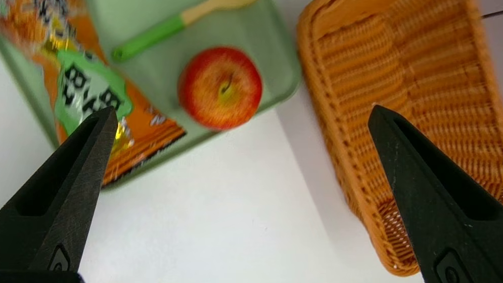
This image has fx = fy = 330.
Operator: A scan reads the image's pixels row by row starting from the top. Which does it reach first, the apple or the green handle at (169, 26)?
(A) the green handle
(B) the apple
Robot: A
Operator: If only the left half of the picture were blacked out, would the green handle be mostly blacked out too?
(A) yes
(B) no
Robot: A
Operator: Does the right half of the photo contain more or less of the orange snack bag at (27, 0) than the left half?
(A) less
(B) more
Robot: A
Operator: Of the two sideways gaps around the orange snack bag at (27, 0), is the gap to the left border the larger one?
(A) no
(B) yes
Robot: A
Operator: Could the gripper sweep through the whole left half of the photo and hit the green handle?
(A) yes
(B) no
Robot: A
